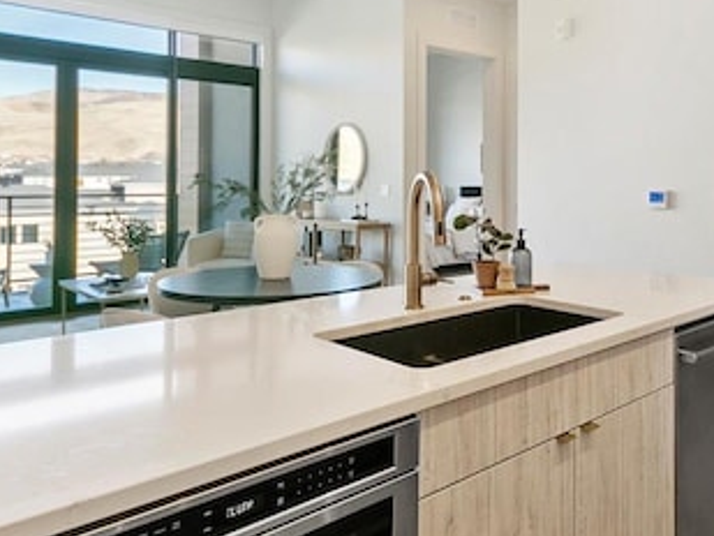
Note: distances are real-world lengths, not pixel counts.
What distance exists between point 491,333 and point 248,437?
1.15m

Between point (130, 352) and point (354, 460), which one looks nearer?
point (354, 460)

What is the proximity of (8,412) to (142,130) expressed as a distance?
6228 millimetres

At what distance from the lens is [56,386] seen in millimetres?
1282

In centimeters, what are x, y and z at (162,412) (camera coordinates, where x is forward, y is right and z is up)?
(113, -28, -21)

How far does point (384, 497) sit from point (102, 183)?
626 cm

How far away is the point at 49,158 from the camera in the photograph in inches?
258

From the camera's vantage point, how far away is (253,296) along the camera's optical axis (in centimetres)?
311

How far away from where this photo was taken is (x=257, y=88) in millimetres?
7521

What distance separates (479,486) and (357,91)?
5506 millimetres

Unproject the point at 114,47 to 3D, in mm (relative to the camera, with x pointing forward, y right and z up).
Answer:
(6724, -2220, 2128)

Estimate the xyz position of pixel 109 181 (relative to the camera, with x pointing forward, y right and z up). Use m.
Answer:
(6.84, -2.23, 0.87)

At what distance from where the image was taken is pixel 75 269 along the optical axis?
6.74 m

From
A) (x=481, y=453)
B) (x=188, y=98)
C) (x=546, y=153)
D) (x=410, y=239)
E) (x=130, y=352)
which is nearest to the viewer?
(x=481, y=453)

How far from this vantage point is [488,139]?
20.6 feet

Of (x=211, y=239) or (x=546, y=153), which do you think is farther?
(x=211, y=239)

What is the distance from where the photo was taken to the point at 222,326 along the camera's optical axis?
170 cm

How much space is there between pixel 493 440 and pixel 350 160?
5361 mm

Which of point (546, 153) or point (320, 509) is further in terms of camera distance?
point (546, 153)

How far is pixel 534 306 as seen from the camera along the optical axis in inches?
77.5

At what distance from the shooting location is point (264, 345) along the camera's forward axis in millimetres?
1515

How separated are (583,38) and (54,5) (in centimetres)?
473

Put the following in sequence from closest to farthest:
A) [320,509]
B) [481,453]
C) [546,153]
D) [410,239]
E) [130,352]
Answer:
[320,509], [481,453], [130,352], [410,239], [546,153]
